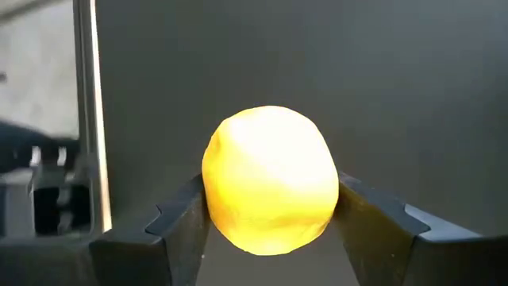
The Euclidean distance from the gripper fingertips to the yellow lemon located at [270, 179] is 3cm.
